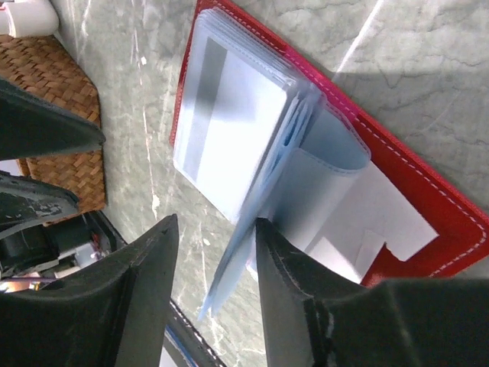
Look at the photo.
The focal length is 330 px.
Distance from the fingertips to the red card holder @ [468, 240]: 9.4 centimeters.
